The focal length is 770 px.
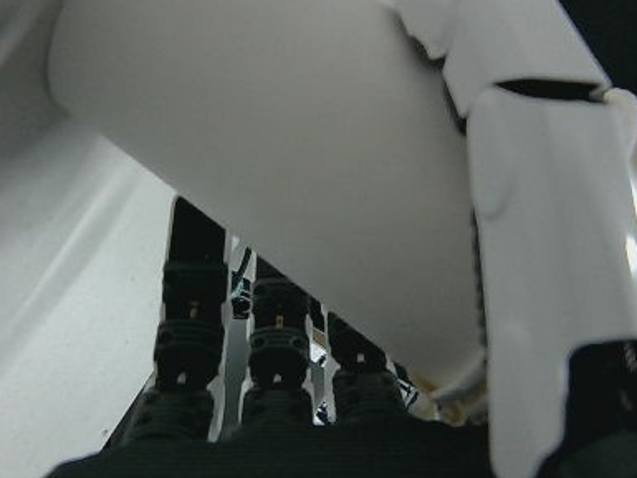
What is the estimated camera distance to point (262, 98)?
12.6cm

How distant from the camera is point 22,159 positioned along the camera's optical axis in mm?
171

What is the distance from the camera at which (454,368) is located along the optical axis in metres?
0.124

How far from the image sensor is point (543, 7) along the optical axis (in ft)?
0.338

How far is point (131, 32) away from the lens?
0.140 metres

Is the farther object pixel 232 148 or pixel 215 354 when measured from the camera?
pixel 215 354

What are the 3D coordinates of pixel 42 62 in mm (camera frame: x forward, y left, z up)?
(153, 56, 36)

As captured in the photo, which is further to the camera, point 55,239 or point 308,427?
point 55,239

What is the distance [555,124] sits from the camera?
0.089 meters

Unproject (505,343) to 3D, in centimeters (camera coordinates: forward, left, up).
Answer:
(8.5, -2.0, -1.1)

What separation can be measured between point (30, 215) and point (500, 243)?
0.141 meters

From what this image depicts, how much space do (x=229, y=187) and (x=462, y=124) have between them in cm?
4.6

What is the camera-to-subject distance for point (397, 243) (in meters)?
0.121

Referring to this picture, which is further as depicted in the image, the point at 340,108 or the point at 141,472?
the point at 340,108

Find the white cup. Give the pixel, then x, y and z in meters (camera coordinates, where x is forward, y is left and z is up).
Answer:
(270,167), at (0.127, 0.008, 0.012)

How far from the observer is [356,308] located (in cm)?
13.0

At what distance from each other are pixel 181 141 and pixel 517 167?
6.9 cm

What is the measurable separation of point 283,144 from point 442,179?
0.026 metres
